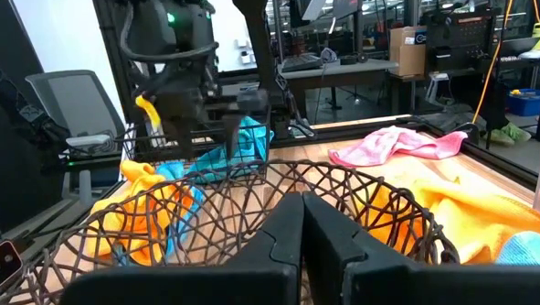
Q1. Estimate the real-world distance between pixel 534,152 and pixel 407,16.
A1. 1.81 meters

Q2. What distance separates pixel 235,54 from the camera?
A2. 3.70 meters

Q3. How far is pixel 492,64 from me, looking through this camera?
A3. 2.41 meters

Q4. Say how far pixel 460,205 is from pixel 492,64.
A4. 2.73 meters

Q5. Let me know the depth of pixel 534,152.
A5. 2.84 meters

